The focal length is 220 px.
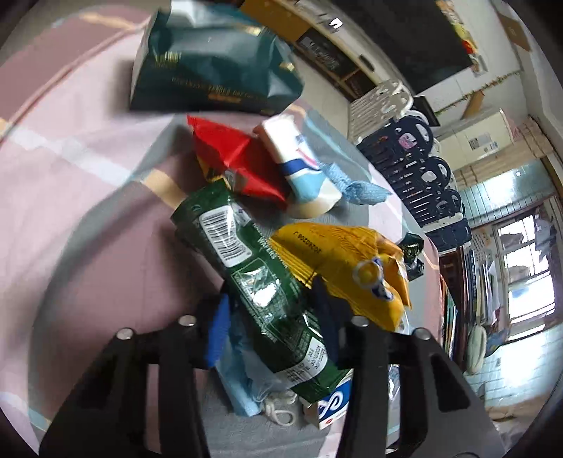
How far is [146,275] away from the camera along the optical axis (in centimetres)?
11.6

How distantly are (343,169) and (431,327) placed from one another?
448 mm

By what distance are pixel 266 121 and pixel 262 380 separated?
16.3cm

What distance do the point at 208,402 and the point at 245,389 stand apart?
3.1cm

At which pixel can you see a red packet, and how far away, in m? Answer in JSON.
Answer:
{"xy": [236, 160], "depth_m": 0.130}

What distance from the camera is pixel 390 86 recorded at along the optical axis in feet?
4.29

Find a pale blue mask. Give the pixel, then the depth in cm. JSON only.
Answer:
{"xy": [243, 384], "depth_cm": 11.0}

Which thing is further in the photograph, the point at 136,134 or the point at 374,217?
the point at 374,217

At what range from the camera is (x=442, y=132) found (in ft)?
6.16

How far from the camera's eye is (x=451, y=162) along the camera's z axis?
1.89 meters

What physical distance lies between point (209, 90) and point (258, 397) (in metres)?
0.23

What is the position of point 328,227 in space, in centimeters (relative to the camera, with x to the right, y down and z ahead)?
(3.8, 0.1, 14.4)

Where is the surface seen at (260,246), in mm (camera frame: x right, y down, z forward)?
(-6, 10, 111)

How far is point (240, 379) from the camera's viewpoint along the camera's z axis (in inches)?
4.33

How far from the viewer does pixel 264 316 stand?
10.0 cm

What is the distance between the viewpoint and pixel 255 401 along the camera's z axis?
0.364 ft

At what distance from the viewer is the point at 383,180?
1.246ft

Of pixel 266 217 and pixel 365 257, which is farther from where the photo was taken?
pixel 266 217

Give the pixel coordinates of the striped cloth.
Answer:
[63,197]

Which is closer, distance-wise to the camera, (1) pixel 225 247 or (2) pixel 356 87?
(1) pixel 225 247

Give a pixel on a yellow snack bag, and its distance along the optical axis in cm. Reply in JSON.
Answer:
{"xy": [347, 268], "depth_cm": 12.9}

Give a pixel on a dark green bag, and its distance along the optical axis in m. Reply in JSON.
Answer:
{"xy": [211, 67], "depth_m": 0.127}

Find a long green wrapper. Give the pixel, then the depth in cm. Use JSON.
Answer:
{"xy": [253, 282], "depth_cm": 10.4}
